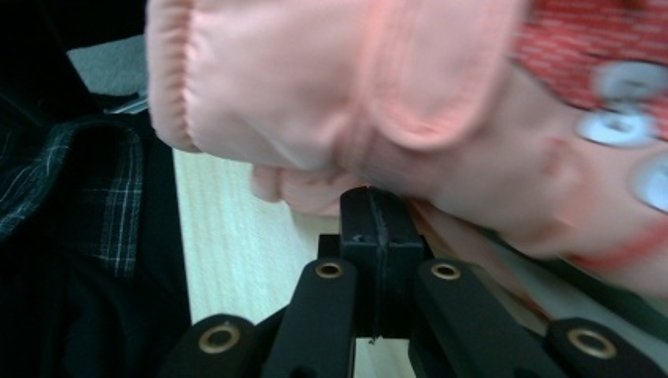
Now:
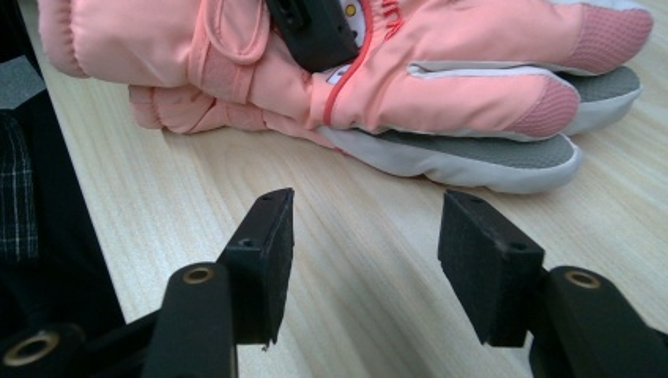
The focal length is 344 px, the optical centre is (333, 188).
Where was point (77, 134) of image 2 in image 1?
[191, 191]
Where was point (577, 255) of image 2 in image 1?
out of view
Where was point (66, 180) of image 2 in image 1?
[170, 206]
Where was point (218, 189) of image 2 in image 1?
hidden
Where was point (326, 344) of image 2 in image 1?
out of view
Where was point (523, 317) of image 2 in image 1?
on the gripper
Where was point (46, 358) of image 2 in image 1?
on the gripper
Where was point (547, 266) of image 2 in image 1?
out of view
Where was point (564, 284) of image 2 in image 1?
on the gripper
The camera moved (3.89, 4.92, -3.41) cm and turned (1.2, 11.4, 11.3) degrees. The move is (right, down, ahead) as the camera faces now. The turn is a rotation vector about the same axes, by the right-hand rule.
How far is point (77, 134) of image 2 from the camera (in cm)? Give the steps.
Match in image 1: (191, 191)
Lens distortion: small
Corrected for the turn = (191, 191) rotated by (-1.2, -11.4, -11.3) degrees = (107, 237)
Shift in y = 237 − 134 = 103 px
Pixels from centre = 237 − 188 = 49 px
Depth = (focal length × move down − pixels from centre × move ahead) / shift = (344 × 4.92 − 49 × (-3.41)) / 103 = (1692.48 − (-167.09)) / 103 = 1859.57 / 103 = 18.1 cm
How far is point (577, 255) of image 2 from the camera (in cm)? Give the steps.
Match in image 1: out of view, so can't triangulate
Estimated depth ≈ 12.4 cm
